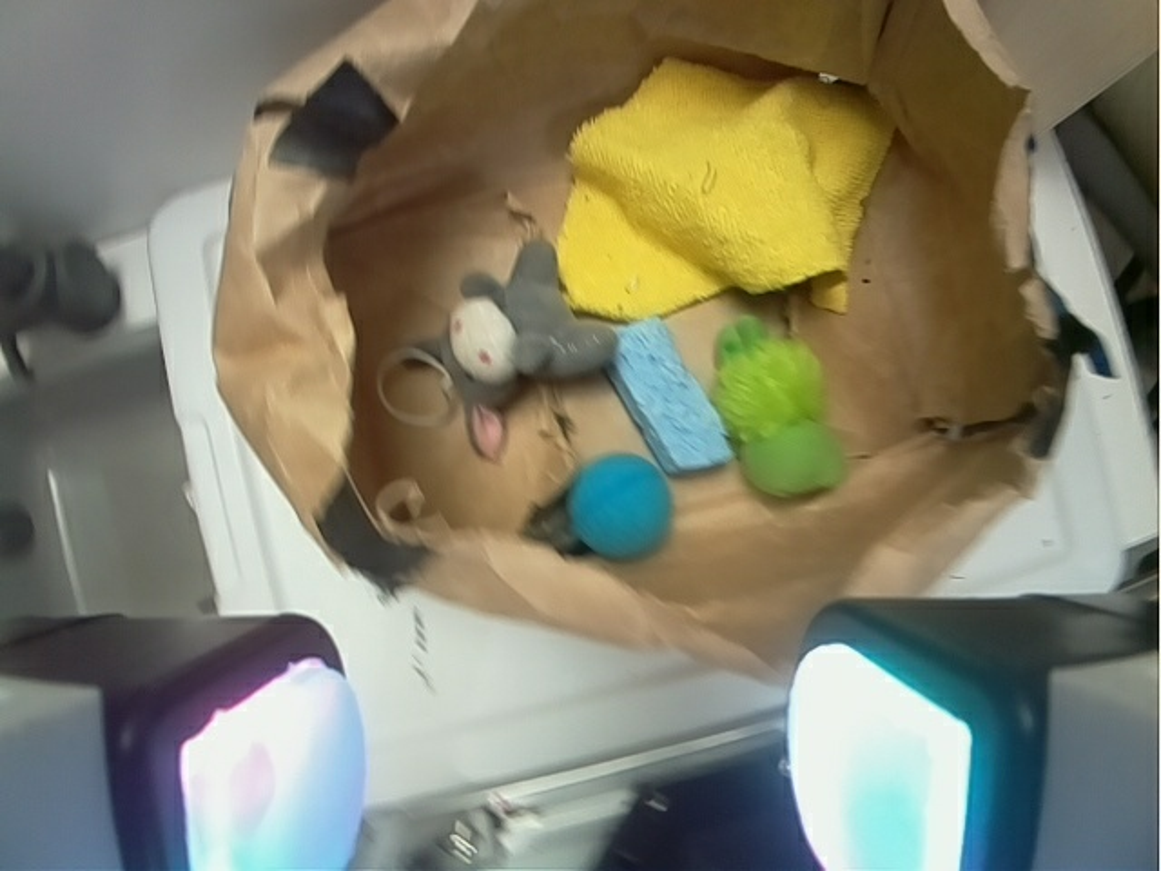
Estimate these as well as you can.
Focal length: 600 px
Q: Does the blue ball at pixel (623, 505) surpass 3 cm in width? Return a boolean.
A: True
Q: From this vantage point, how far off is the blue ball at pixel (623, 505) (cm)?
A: 22.6 cm.
